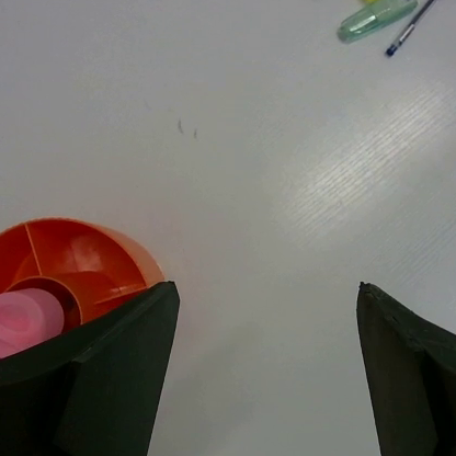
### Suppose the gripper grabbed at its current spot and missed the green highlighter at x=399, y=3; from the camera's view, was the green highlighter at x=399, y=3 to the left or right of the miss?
right

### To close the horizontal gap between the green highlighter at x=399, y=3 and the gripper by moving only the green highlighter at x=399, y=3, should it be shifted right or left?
left

